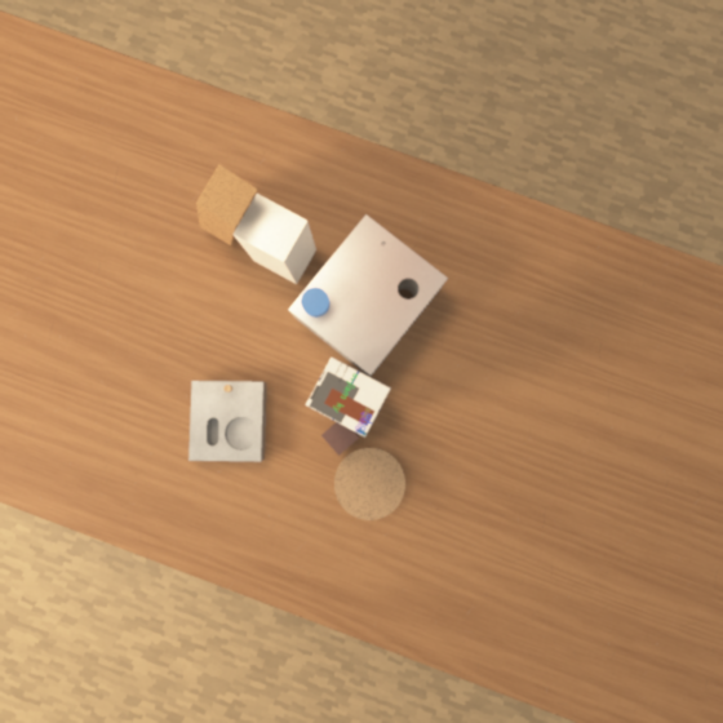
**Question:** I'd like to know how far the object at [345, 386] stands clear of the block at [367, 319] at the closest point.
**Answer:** 8 mm

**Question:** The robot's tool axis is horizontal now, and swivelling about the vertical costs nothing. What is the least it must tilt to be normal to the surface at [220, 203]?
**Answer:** 71°

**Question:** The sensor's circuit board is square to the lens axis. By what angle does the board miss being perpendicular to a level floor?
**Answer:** 86°

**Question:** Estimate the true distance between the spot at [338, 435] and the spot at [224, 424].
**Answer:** 161 mm

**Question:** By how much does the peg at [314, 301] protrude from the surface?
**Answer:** 17 mm

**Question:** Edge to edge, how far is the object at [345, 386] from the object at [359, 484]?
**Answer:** 30 mm

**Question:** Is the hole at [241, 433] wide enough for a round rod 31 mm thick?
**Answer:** yes

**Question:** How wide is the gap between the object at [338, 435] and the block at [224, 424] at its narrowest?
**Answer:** 83 mm

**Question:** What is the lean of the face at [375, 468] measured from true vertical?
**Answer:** 90°

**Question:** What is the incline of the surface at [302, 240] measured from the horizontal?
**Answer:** 89°

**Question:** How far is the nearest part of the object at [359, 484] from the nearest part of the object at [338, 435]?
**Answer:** 10 mm

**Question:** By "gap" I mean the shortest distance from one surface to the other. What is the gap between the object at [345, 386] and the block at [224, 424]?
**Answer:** 79 mm

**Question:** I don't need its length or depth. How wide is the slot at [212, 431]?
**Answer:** 17 mm

